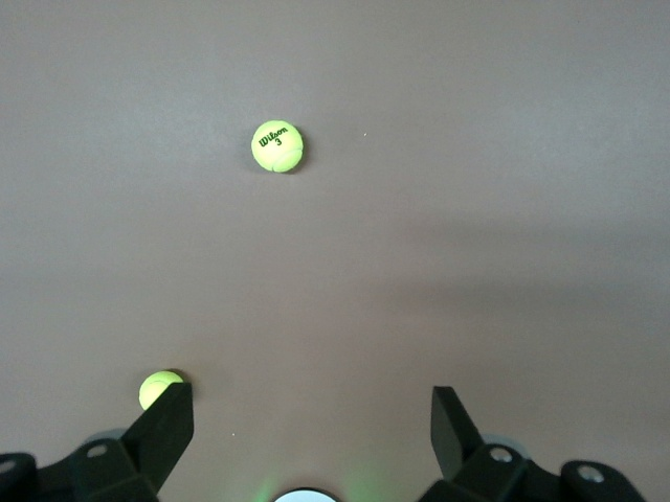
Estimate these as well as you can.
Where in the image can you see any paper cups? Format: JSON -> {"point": null}
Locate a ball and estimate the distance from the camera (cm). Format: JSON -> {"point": [277, 144], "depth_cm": 52.7}
